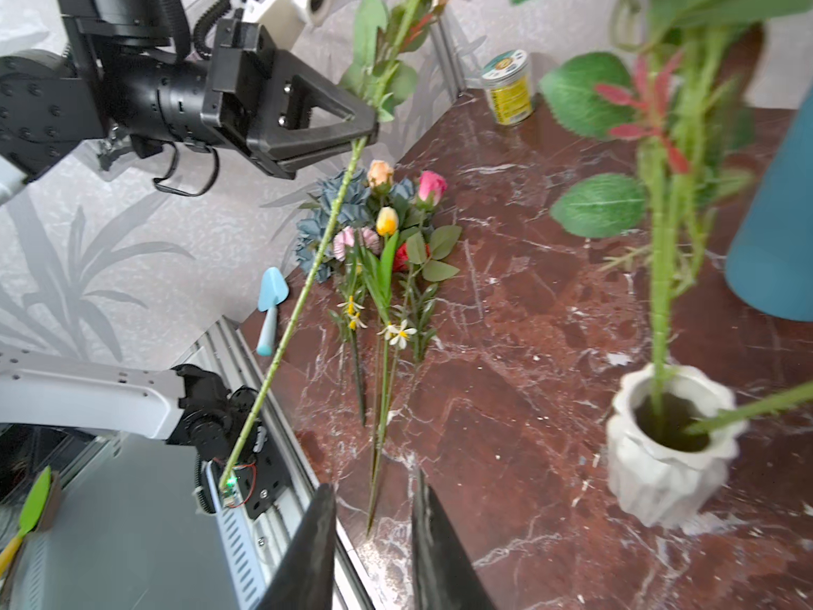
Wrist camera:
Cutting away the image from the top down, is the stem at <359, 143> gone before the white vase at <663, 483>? yes
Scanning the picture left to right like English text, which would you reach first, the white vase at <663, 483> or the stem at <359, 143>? the stem
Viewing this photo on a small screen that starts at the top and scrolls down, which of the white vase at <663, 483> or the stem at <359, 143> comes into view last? the white vase
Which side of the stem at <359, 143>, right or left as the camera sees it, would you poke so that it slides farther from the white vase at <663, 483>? right
